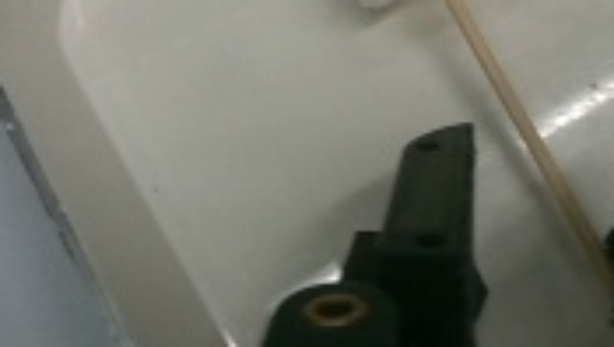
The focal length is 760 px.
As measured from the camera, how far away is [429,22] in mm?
132

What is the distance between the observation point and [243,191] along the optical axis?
12.5cm

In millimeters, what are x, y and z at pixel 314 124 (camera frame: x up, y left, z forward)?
(8, -2, 128)

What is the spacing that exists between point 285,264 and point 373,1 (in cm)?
4.7

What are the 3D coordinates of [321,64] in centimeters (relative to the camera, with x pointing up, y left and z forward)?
(1.9, -0.3, 13.3)

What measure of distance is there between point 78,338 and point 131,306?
0.072 ft

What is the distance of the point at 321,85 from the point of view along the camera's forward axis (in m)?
0.13

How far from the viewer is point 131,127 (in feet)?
0.44

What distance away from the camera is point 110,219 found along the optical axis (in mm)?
116

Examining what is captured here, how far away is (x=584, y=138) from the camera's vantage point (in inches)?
4.59

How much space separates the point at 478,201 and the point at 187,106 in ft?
0.17

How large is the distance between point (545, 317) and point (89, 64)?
0.09 meters

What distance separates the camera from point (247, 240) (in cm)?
12.2

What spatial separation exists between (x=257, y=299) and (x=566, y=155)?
52 millimetres

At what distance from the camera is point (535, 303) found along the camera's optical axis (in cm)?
10.7

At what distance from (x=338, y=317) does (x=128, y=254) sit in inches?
2.17

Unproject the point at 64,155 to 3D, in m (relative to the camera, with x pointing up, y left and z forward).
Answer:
(0.003, 0.033, 0.119)

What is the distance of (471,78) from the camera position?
0.412 ft
